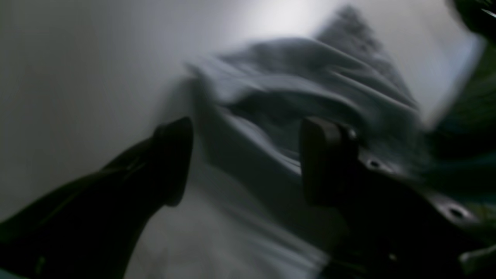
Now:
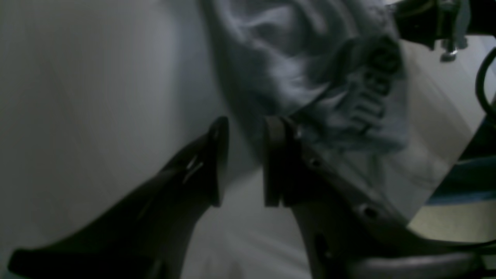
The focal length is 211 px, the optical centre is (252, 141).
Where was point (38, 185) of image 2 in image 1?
out of view
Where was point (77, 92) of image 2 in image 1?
[42, 42]
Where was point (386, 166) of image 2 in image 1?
hidden
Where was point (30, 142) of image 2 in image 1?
out of view
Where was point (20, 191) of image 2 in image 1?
out of view
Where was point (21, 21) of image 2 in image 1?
out of view
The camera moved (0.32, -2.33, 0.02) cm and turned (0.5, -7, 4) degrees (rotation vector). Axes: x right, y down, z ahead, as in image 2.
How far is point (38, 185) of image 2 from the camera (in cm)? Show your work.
In image 1: out of view, so can't triangulate
Depth by eye ≈ 16.6 cm
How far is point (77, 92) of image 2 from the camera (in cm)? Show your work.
In image 1: (42, 42)
Lens distortion: too large to triangulate
Depth by eye ≈ 19.0 cm
